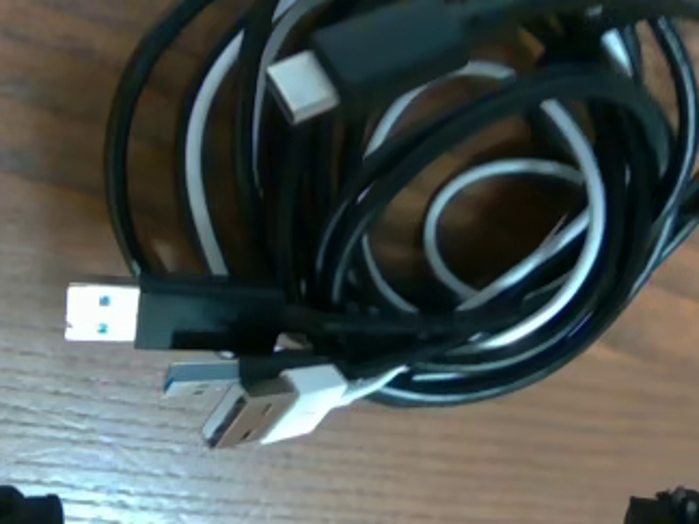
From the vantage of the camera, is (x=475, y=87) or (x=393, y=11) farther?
(x=475, y=87)

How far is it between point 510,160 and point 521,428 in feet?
0.232

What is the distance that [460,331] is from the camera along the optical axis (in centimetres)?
15.5

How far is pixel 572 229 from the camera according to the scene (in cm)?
16.6

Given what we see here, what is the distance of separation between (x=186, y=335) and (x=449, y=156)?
0.265ft

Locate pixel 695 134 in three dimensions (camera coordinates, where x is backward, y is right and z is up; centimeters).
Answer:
(-15.3, 7.5, 2.8)

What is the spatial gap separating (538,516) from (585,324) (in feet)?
0.209

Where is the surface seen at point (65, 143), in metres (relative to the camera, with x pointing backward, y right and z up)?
(-0.150, -0.061, 0.025)

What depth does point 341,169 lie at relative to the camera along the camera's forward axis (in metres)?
0.148

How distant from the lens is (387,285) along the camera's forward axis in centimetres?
17.2

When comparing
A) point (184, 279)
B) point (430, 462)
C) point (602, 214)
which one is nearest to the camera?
point (184, 279)

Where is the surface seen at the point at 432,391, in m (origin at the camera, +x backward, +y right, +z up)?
(-0.158, 0.019, -0.029)

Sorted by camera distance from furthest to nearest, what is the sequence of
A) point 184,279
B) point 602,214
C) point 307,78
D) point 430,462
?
point 430,462, point 602,214, point 184,279, point 307,78

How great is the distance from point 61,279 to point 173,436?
0.044 meters

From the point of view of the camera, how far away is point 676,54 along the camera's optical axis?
0.151 m

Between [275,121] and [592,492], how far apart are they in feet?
0.443

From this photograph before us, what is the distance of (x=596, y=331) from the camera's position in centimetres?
16.0

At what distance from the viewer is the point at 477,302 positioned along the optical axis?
6.47 inches

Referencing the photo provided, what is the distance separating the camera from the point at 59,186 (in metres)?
0.150

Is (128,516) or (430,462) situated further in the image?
(430,462)

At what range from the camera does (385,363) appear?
0.146 m

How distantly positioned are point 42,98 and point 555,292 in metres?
0.120

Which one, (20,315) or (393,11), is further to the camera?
(20,315)
